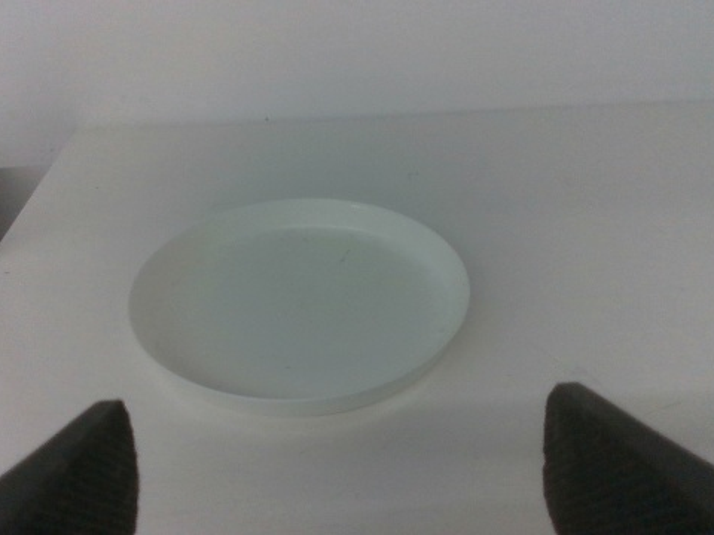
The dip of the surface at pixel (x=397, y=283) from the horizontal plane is 2°.
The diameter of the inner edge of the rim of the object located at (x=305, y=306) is 18 cm.
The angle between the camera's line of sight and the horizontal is 33°.
